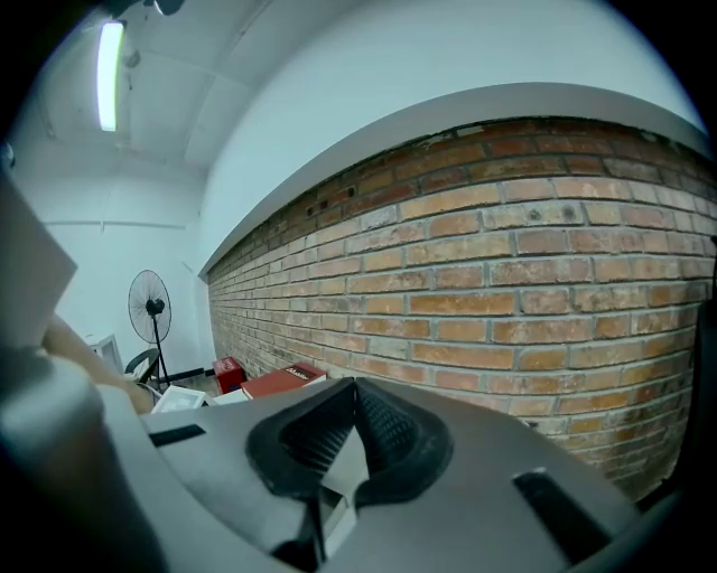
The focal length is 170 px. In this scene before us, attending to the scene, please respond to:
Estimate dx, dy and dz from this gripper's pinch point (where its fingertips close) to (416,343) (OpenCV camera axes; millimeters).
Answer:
(144, 74, 276)

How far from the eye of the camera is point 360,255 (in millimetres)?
467

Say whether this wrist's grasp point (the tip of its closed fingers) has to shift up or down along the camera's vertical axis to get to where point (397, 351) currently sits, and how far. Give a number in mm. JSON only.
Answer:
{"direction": "down", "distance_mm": 106}

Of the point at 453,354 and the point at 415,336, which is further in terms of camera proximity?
the point at 415,336

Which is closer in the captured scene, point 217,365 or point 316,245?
point 316,245

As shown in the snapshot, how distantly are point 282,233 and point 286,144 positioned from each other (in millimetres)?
355

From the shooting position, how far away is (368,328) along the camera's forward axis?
457mm

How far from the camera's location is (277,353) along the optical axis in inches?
29.12

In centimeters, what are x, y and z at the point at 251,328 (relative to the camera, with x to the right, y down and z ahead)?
(-64.6, 23.5, 91.1)

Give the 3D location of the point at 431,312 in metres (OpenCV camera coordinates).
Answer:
(0.165, 0.052, 0.362)

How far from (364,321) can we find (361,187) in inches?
15.47

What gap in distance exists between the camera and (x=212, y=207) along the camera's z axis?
1150 millimetres

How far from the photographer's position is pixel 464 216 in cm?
31.3

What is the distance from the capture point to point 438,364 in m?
0.351

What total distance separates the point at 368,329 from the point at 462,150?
0.515 m

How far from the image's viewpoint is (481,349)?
11.81 inches

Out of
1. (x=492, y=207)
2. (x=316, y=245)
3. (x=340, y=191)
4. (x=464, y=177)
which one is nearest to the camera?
(x=492, y=207)

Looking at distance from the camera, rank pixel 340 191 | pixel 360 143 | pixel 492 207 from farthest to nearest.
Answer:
pixel 340 191 > pixel 360 143 > pixel 492 207

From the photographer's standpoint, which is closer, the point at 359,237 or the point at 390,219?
the point at 390,219

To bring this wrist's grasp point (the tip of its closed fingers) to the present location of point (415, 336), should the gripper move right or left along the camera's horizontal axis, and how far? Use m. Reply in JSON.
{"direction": "right", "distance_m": 0.141}

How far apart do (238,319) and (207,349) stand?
4.668 ft

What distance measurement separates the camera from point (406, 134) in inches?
12.04

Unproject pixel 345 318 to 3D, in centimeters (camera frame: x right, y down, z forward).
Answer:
(-3.9, 8.6, 50.0)

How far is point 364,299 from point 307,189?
42.1cm

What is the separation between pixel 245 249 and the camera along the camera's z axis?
94.0 cm

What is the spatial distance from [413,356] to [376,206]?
401 millimetres

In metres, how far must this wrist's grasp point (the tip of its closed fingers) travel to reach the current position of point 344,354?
0.429
